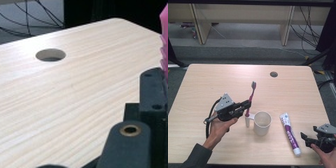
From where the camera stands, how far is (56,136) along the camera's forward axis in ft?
1.023

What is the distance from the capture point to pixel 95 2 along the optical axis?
1.310 m

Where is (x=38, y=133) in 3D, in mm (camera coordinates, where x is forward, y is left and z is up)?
(316, 49, -55)

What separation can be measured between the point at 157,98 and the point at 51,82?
13.10 inches

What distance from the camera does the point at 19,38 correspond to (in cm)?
194.3

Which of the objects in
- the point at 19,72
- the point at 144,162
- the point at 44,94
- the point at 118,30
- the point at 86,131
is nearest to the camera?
the point at 144,162

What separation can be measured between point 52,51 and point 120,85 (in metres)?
0.157

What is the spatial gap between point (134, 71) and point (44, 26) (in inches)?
65.33

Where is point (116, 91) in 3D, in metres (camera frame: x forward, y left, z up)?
(0.385, -0.049, -0.012)

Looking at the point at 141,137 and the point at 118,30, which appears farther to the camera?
the point at 118,30

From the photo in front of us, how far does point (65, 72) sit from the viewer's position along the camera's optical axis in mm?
429

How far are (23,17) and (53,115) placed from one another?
1.842 metres

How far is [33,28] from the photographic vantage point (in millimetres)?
1990

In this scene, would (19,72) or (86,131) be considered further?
(19,72)

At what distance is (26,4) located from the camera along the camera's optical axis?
1.928 m

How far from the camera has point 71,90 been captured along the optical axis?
1.272 feet

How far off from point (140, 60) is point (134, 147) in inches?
16.53

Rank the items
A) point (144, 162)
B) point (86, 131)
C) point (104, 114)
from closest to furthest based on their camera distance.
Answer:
1. point (144, 162)
2. point (86, 131)
3. point (104, 114)

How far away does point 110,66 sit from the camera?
17.58 inches

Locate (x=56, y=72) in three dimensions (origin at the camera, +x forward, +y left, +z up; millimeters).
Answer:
(429, 41, 18)

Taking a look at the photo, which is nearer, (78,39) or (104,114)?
(104,114)

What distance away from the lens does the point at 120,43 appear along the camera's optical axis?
53.4 centimetres
